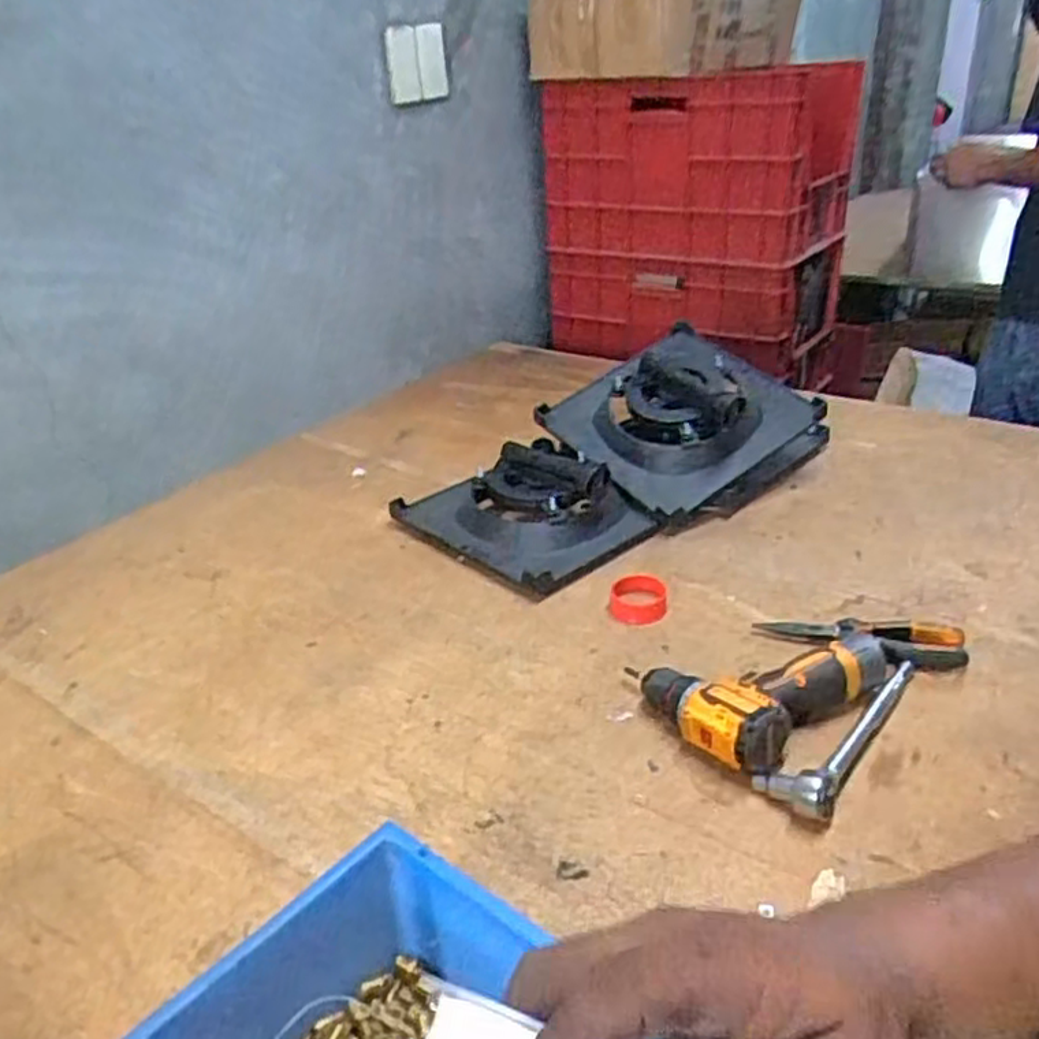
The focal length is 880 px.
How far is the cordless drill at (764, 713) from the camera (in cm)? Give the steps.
Edge pixels: (647, 705), (889, 663)
Actual size across the view: about 24.0 cm
Size in the image = sqrt((889 - 647)^2 + (705 - 663)^2) = 246 px
Depth = focal length * actual size / size in the image = 880 * 24.0 / 246 = 85.9 cm
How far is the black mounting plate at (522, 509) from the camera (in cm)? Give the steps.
Edge pixels: (388, 506), (656, 531)
Actual size across the view: about 36.1 cm
Size in the image = sqrt((656 - 388)^2 + (531 - 506)^2) = 269 px
Depth = focal length * actual size / size in the image = 880 * 36.1 / 269 = 118.1 cm
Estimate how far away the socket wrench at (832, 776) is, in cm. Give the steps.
Edge pixels: (755, 792), (914, 670)
Actual size across the view: about 18.1 cm
Size in the image = sqrt((914 - 755)^2 + (792 - 670)^2) = 200 px
Depth = focal length * actual size / size in the image = 880 * 18.1 / 200 = 79.6 cm
